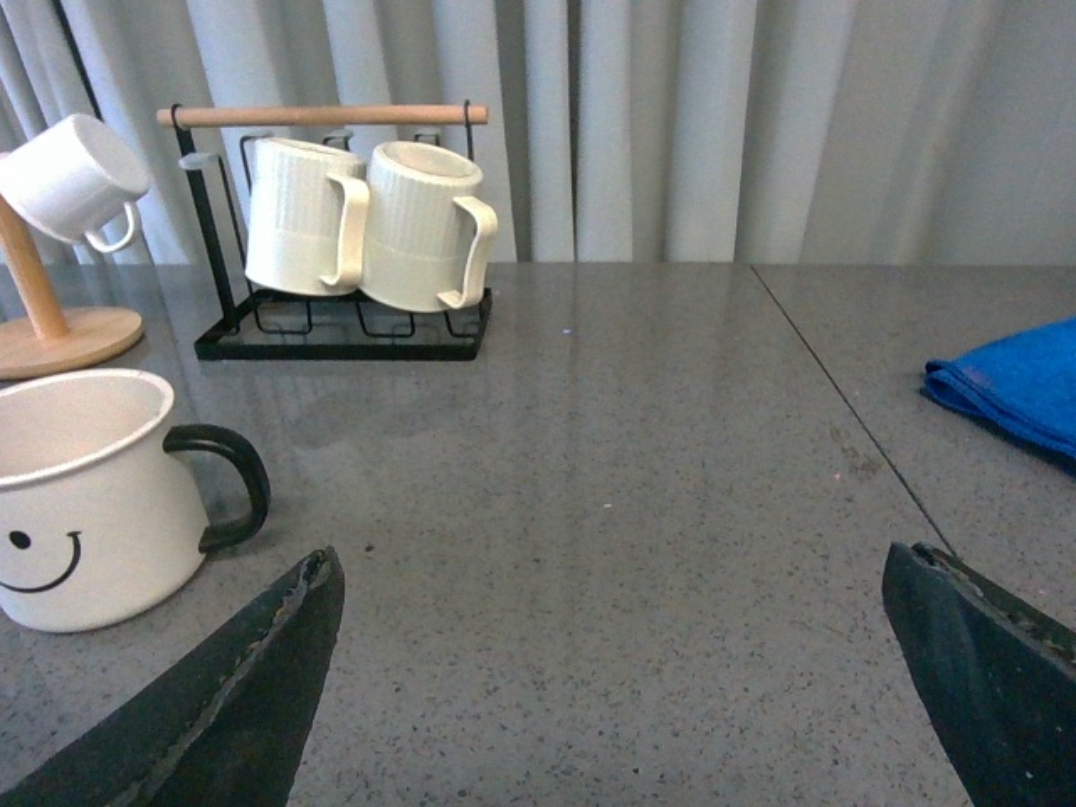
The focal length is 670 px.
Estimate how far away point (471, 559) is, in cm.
33.1
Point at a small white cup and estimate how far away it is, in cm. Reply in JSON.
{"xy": [308, 194], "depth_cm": 45.6}
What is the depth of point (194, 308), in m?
0.64
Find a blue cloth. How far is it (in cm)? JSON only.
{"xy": [1014, 382], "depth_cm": 43.4}
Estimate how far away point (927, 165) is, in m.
0.71
